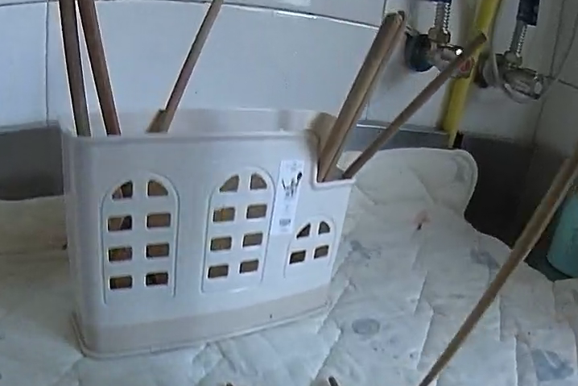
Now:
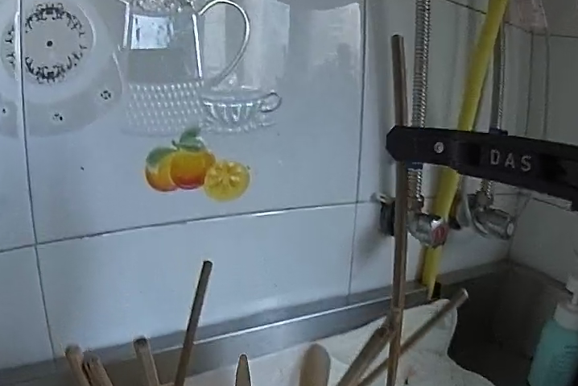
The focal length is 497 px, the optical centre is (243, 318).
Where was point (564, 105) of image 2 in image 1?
out of view
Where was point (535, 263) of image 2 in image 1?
[561, 147]
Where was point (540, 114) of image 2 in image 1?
[574, 3]
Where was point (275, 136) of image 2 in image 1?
out of view
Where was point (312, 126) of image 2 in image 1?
out of view
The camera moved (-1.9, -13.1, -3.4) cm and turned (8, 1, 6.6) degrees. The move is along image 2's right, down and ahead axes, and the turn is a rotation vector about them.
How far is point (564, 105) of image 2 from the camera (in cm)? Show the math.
Match in image 1: out of view, so can't triangulate
Estimated depth ~ 53.9 cm
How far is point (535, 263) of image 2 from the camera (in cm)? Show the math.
Match in image 1: (561, 147)
Lens distortion: too large to triangulate
Estimated depth ~ 65.5 cm
